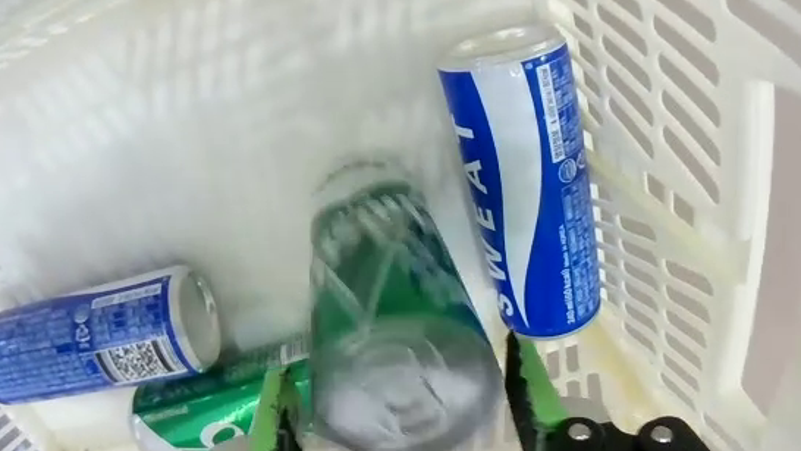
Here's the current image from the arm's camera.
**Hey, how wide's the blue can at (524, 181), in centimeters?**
5.0

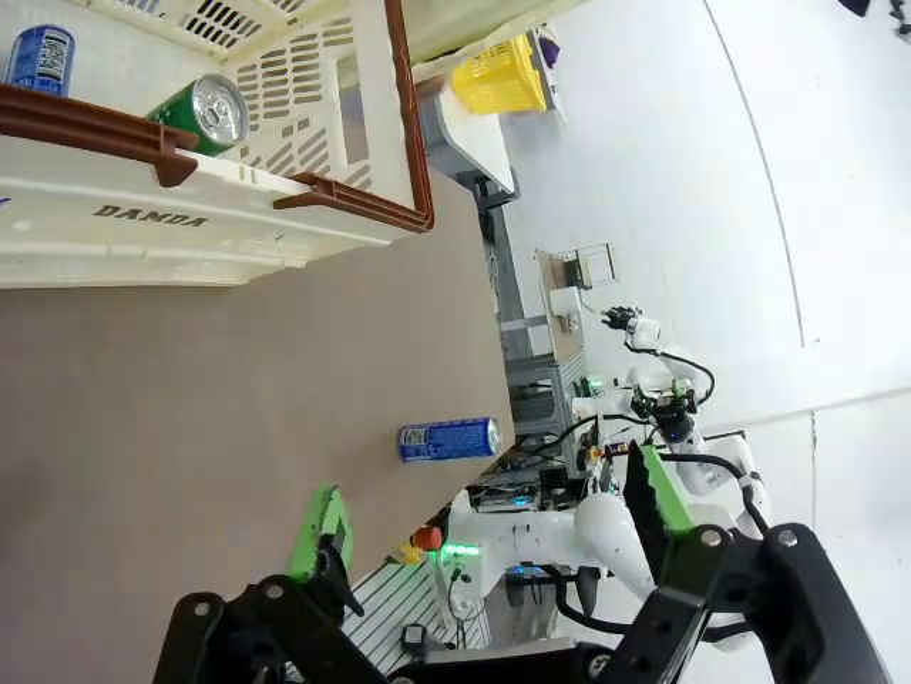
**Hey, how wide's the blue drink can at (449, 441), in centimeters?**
5.0

